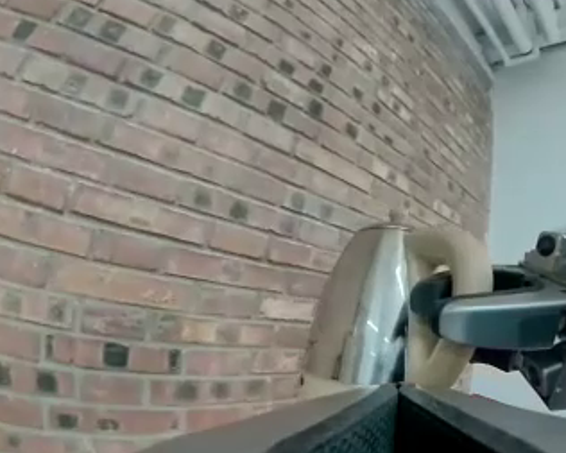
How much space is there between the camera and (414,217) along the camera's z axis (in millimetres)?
793

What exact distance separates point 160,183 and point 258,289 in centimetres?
26.5

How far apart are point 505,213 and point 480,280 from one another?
1284 mm

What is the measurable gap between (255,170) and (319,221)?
18.3cm

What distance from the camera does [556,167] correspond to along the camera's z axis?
818 mm

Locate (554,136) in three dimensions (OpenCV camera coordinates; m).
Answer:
(1.265, -0.505, 0.851)

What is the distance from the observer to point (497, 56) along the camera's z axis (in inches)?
45.53

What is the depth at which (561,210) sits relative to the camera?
0.76 meters

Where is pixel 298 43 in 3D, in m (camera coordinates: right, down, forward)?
(0.008, -0.453, 0.631)

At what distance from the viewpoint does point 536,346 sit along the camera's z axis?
9.7cm

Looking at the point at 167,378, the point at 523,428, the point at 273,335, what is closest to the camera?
the point at 523,428

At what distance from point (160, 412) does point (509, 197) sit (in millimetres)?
1527

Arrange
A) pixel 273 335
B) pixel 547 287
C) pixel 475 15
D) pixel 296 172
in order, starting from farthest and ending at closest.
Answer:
1. pixel 475 15
2. pixel 296 172
3. pixel 273 335
4. pixel 547 287

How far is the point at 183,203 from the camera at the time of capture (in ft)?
1.67

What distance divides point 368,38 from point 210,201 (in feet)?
2.27

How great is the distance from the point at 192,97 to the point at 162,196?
0.19 m

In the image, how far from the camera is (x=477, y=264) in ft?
0.46

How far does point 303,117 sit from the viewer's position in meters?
0.63

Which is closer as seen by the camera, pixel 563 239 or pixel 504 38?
pixel 563 239

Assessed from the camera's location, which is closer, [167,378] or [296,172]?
[167,378]

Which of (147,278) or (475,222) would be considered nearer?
(147,278)

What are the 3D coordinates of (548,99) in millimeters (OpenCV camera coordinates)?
(1315, -755, 902)

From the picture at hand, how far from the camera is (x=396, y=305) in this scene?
176 mm
